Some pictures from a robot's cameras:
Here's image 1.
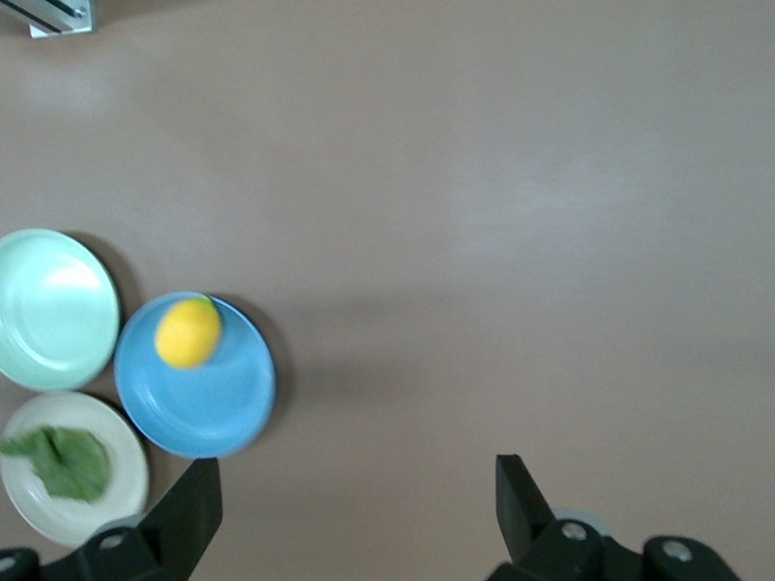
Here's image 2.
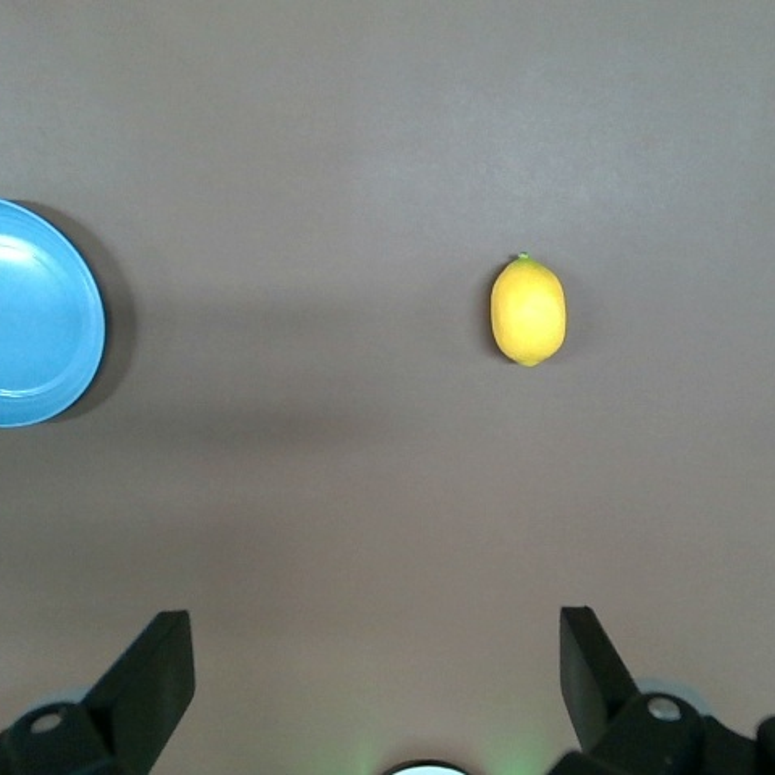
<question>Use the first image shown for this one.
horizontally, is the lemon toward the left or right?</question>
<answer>left</answer>
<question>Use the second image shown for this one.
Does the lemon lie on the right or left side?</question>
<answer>right</answer>
